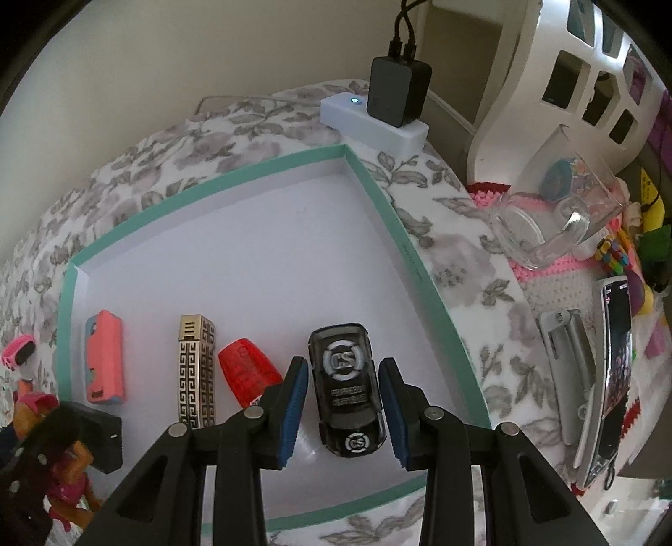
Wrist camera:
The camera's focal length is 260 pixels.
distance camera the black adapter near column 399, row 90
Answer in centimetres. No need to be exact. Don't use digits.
sixteen centimetres

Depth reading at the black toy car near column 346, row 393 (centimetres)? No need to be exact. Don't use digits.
eleven centimetres

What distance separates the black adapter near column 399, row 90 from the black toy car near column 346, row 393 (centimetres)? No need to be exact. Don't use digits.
twenty-three centimetres

